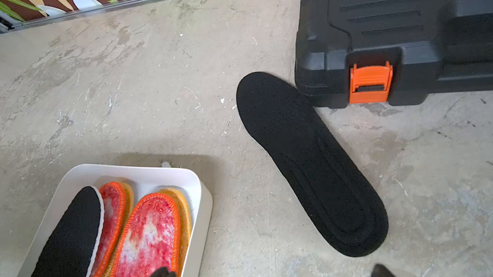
- Could you tell me whether the black insole at x=340, y=200 would fit into a gap 50 mm wide? Write 1 for yes and 0 for no.
- 0
- Give an estimate of the overall length of the black insole at x=340, y=200. (Unit: millimeters)
- 237 mm
- For the black case at x=489, y=13 and the red-patterned insole at x=145, y=255, which is farther from the camera?
- The red-patterned insole
